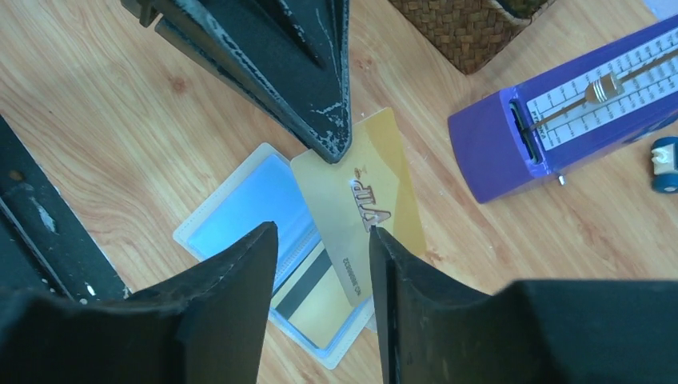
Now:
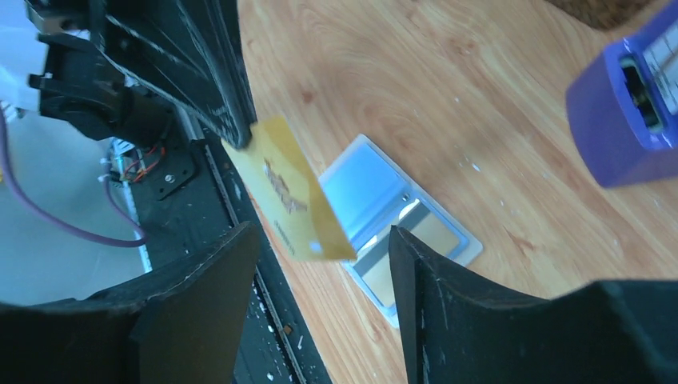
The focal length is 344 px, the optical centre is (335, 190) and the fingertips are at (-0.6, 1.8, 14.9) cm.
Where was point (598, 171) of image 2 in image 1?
[478, 190]
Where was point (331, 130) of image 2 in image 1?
[219, 133]
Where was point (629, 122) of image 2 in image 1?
[521, 154]
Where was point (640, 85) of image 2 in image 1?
[520, 126]
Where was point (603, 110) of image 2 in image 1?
[495, 142]
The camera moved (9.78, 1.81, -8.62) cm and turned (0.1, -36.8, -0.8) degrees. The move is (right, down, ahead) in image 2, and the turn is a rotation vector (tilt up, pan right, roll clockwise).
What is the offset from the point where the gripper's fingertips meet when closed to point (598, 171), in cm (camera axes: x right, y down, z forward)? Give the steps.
In image 1: (478, 190)
Lens distortion: small
Without the rotation = (478, 190) rotated by (-0.1, 36.8, 0.8) degrees = (916, 197)
Parallax in x = 916 - 598 = 318 px
Pixels from centre = 916 - 335 = 581 px
Depth = (focal length × move right - pixels from centre × move ahead) / parallax = (344 × 9.78 - 581 × (-8.62)) / 318 = (3364.32 - (-5008.22)) / 318 = 8372.54 / 318 = 26.3 cm
Right of the camera ≈ 20.4 cm
Down from the camera ≈ -1.4 cm
Offset = (right, down, depth) - fingertips = (20.4, -1.4, 26.3) - (-0.6, 1.8, 14.9) = (21.0, -3.2, 11.4) cm
Between the fingers? no
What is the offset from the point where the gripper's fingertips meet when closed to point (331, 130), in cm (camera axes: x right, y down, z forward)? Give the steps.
In image 1: (219, 133)
Lens distortion: small
Without the rotation = (219, 133) rotated by (-0.1, 36.8, 0.8) degrees = (449, 134)
Parallax in x = 449 - 331 = 118 px
Pixels from centre = 449 - 335 = 114 px
Depth = (focal length × move right - pixels from centre × move ahead) / parallax = (344 × 9.78 - 114 × (-8.62)) / 118 = (3364.32 - (-982.68)) / 118 = 4347 / 118 = 36.8 cm
Right of the camera = (x - centre x) × depth / focal length = (331 - 335) × 36.8 / 344 = -0.4 cm
Down from the camera = (y - centre y) × depth / focal length = (130 - 190) × 36.8 / 344 = -6.4 cm
Offset = (right, down, depth) - fingertips = (-0.4, -6.4, 36.8) - (-0.6, 1.8, 14.9) = (0.2, -8.2, 21.9) cm
Between the fingers? no
